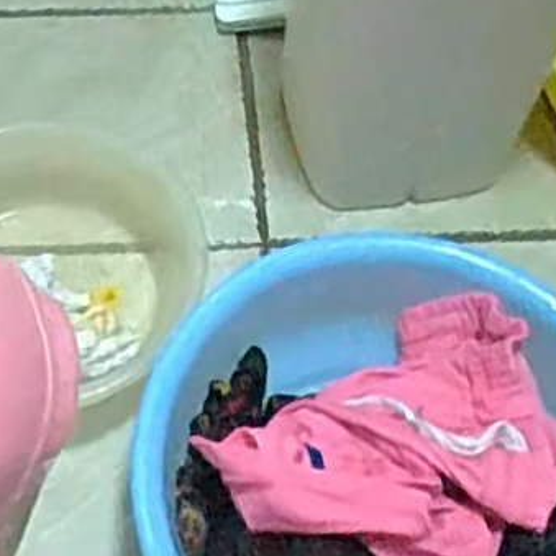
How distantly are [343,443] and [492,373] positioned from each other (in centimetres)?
13.6

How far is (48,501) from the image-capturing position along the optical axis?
0.78m

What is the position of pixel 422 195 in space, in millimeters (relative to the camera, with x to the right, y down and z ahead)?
(129, -75, 943)

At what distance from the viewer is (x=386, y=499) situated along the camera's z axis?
66.9 centimetres

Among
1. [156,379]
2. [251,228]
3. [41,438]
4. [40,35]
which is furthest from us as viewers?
[40,35]

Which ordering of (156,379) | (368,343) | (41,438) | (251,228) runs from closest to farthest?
1. (41,438)
2. (156,379)
3. (368,343)
4. (251,228)

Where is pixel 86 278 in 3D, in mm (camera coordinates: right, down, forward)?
(-165, 0, 876)

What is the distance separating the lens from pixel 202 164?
0.97m

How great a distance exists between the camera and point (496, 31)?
79.8 centimetres

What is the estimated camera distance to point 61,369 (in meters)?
0.34

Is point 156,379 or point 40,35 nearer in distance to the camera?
point 156,379

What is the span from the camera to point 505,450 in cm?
71.2

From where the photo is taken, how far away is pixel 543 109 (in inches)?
36.79

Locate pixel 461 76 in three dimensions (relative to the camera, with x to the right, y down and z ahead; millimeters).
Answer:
(148, -164, 839)

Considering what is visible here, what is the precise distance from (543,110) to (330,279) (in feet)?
0.94

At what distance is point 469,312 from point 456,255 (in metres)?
0.04

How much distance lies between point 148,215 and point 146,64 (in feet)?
0.69

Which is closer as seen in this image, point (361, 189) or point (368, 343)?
point (368, 343)

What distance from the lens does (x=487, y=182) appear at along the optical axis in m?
0.96

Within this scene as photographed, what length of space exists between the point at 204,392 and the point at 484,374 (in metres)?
0.20

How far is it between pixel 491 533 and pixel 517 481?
3.7 centimetres

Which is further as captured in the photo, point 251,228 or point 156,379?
point 251,228

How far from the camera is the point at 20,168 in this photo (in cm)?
86.9
